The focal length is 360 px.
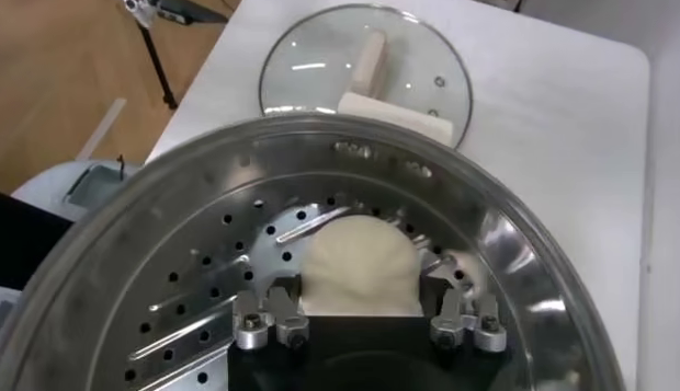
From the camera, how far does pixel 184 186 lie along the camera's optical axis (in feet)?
0.758

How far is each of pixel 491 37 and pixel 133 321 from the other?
557mm

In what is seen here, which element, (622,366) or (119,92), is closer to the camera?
(622,366)

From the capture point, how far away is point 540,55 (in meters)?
0.515

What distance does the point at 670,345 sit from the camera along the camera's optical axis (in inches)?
14.09

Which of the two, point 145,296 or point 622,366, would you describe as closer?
point 145,296

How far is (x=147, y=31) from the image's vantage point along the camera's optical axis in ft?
3.849

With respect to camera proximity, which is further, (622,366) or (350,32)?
(350,32)

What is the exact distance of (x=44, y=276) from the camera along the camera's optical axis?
181 mm

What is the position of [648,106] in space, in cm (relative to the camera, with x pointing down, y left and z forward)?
(-12.3, -42.8, 49.1)

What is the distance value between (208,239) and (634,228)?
1.587ft

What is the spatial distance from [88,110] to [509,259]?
1.577 m

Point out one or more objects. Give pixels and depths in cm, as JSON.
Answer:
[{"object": "cream baozi", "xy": [359, 268], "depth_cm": 22.7}, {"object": "perforated tray", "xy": [196, 301], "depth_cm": 24.6}]

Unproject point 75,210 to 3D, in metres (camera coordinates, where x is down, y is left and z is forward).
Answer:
(0.040, 0.695, 0.937)

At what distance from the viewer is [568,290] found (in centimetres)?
17.9

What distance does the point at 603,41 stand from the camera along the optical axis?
0.531 m

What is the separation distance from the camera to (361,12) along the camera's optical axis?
523mm

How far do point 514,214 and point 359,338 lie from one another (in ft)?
0.367
